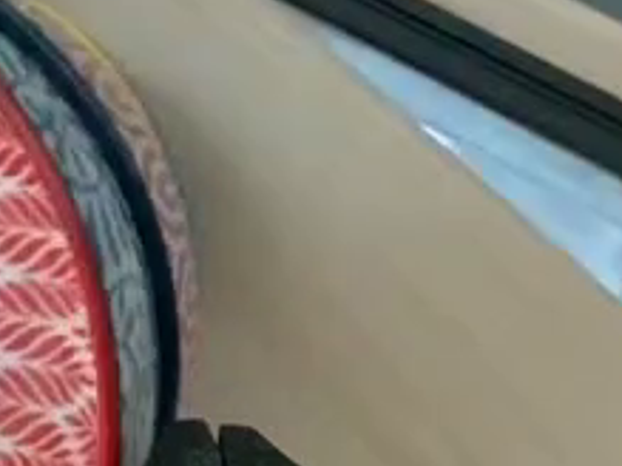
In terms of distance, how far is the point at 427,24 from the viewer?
1.166ft

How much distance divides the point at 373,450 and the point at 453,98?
168mm

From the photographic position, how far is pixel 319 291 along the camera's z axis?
0.746 feet

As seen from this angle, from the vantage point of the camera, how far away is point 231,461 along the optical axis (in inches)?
3.53

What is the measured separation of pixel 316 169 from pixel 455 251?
3.8 centimetres

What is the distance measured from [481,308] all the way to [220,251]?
0.063m

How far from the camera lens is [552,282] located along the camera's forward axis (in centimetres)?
22.4

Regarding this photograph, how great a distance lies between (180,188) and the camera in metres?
0.230

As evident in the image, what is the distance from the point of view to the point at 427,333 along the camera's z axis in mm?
225

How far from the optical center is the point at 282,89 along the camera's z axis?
0.228 m

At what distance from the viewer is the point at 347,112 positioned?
0.227 meters

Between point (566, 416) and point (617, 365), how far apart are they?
1.6cm

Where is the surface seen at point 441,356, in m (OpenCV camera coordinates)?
(0.030, 0.030, 0.225)

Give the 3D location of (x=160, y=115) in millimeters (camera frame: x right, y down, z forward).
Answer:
(-39, -30, 231)

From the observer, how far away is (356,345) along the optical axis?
8.92 inches

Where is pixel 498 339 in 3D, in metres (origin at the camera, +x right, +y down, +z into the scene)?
(0.042, 0.025, 0.224)
